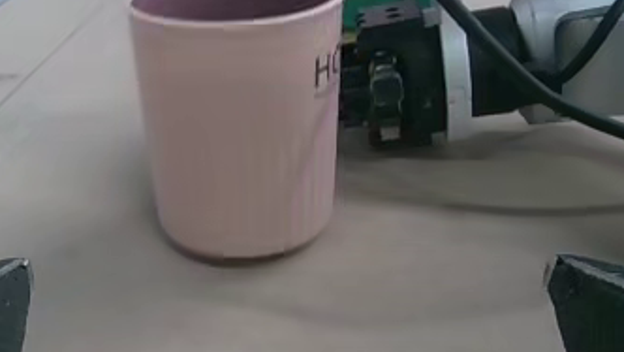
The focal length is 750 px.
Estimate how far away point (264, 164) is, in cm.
27.7
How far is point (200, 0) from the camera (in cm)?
30.2
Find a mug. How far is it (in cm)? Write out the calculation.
Position in the image: (241, 110)
Edge pixels: (143, 113), (337, 113)
Span in the image = 337 - 143 = 194 px
Actual span ≈ 7.2 cm
Distance from the camera = focal length * actual span / span in the image = 750 * 7.2 / 194 = 27.8 cm
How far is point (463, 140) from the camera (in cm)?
35.8
